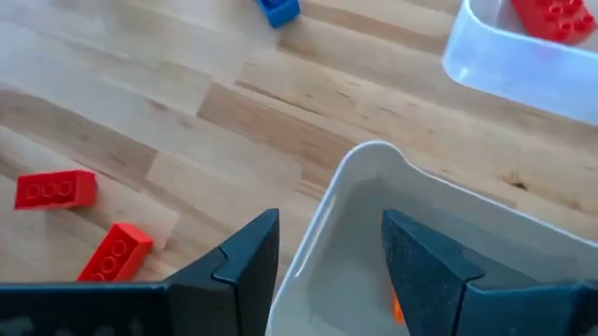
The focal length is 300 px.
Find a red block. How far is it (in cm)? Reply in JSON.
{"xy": [61, 189], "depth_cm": 27.4}
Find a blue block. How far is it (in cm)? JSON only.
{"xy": [283, 13], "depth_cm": 28.5}
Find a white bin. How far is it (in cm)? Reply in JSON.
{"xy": [333, 300], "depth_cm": 25.0}
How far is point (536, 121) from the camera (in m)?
0.248
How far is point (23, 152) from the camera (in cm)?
31.4
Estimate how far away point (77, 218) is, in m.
0.290
